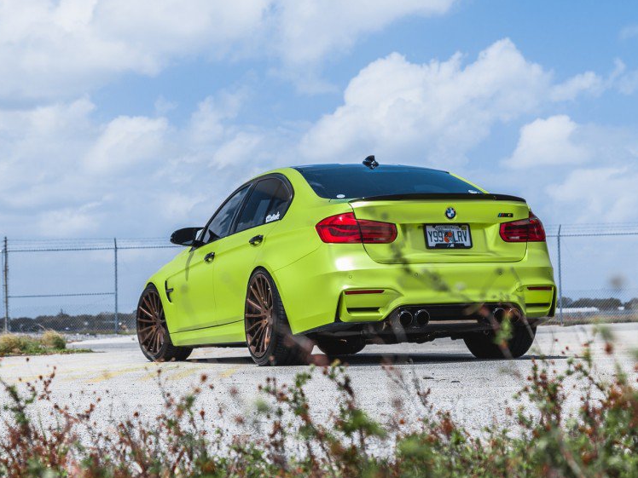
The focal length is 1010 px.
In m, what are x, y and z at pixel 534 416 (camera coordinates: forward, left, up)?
(4.35, -0.91, -0.75)

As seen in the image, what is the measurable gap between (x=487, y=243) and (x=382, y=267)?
0.85 metres

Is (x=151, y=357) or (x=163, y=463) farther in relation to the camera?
(x=151, y=357)

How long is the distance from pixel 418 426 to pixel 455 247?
11.0 ft

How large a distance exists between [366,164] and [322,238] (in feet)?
5.68

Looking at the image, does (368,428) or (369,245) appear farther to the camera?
(369,245)

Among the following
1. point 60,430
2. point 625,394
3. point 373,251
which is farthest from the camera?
point 373,251

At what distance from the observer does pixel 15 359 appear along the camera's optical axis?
11.7m

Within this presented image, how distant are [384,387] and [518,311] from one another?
123cm

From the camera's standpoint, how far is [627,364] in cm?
753

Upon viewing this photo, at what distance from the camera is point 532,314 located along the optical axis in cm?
734

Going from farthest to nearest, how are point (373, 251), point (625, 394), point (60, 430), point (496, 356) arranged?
point (496, 356), point (373, 251), point (60, 430), point (625, 394)

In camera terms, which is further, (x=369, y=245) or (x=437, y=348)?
(x=437, y=348)

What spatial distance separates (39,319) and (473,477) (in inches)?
861

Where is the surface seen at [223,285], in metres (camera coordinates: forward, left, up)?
(8.31, 0.79, -0.38)

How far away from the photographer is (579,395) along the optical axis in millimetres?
5388

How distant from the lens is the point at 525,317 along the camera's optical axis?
7.16m

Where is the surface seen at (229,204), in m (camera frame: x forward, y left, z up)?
(9.05, 0.81, 0.32)

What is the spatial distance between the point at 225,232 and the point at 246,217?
0.35m

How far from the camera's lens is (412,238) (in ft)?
23.2

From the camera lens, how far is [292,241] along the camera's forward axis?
728cm

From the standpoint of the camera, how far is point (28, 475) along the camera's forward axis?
104 inches

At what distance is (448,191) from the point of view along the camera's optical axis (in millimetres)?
7736
